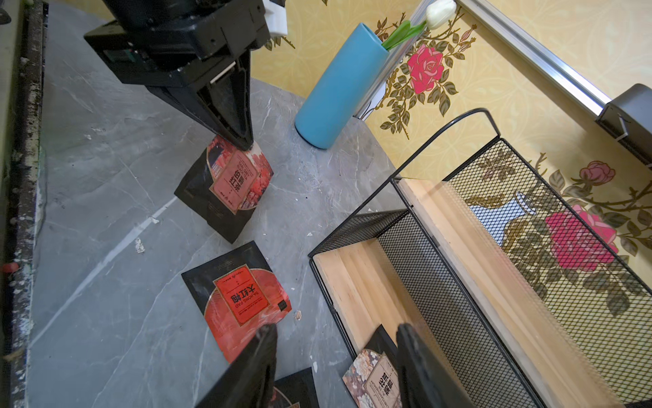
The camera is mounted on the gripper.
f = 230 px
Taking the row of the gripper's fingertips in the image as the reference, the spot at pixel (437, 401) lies below it.
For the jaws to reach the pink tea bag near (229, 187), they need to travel 9.6 cm left, 0.8 cm up and 12.9 cm forward.
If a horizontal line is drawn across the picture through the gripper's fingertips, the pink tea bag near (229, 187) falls above it.
